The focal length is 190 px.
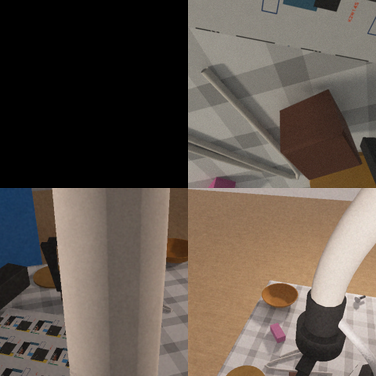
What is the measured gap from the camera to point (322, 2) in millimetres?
80

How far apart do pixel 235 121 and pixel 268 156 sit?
0.176 feet

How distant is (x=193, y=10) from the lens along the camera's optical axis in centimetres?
8.1

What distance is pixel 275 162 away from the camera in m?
0.181

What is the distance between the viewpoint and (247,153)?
6.75 inches

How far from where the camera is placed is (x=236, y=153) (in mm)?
168

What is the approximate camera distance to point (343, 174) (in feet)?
0.622

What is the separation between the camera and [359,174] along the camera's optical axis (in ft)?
0.624

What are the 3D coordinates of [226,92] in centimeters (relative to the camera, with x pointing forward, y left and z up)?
(12.1, 3.6, 0.1)

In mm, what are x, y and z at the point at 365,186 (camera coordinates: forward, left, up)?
(206, -92, -102)

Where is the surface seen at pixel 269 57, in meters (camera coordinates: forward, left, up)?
(0.112, 0.008, 0.022)

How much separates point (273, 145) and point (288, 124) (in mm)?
43

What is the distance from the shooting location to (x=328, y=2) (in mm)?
80

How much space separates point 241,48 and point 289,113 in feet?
0.174

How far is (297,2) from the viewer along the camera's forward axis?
80 millimetres

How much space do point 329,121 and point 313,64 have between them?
0.036m
